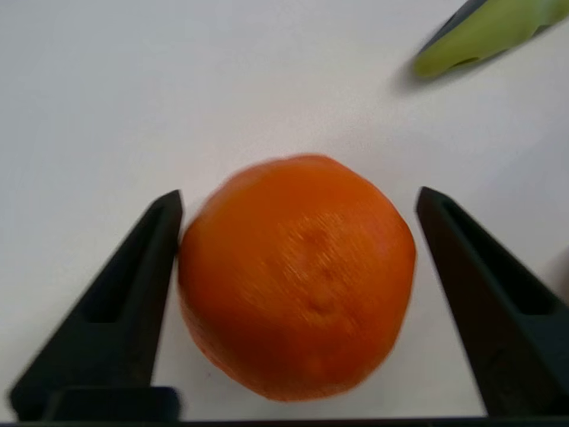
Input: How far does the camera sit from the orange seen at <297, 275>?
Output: 8.9 centimeters
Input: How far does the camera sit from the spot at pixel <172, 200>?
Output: 10.9 centimeters
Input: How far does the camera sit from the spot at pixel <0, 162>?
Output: 15.3 centimeters
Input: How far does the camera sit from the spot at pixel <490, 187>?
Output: 18.1 centimeters
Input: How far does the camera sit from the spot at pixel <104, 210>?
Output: 15.7 centimeters
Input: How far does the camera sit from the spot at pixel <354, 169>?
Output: 17.3 centimeters
